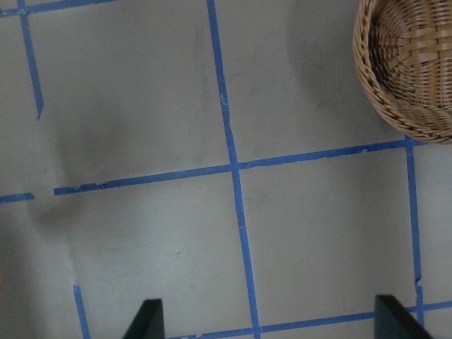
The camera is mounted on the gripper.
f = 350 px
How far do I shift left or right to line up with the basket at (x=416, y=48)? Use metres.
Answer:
Laterally, the basket at (x=416, y=48) lies away from the gripper tips by 0.206 metres right.
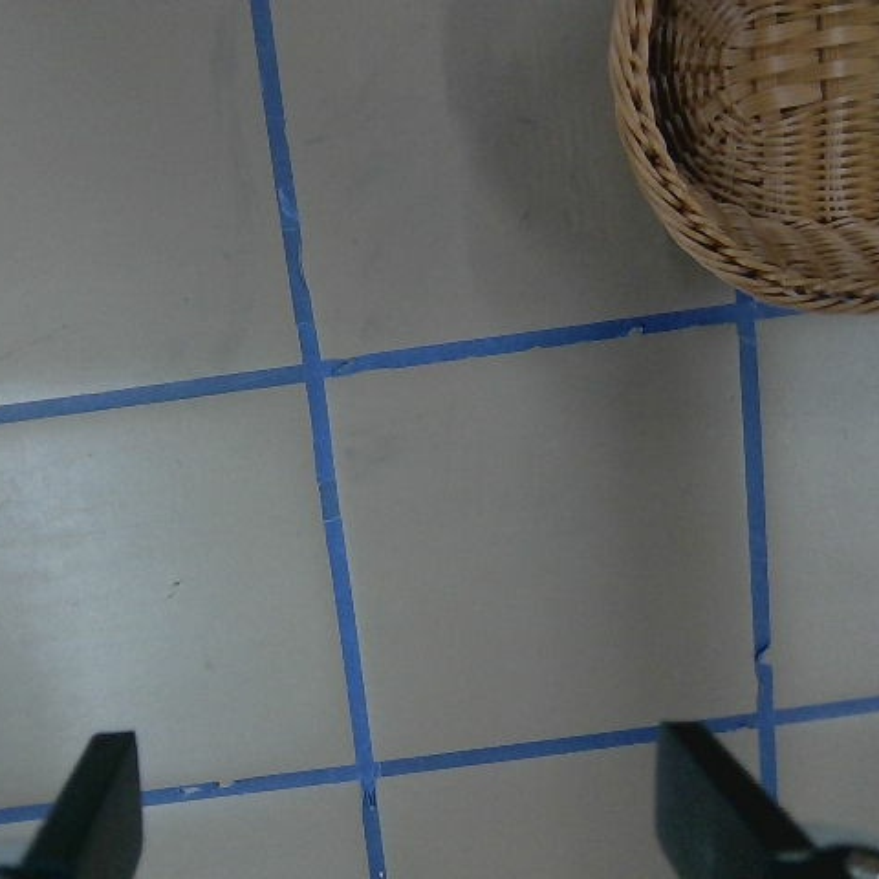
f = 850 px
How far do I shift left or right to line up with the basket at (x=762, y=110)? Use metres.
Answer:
Laterally, the basket at (x=762, y=110) lies away from the gripper tips by 0.205 metres right.
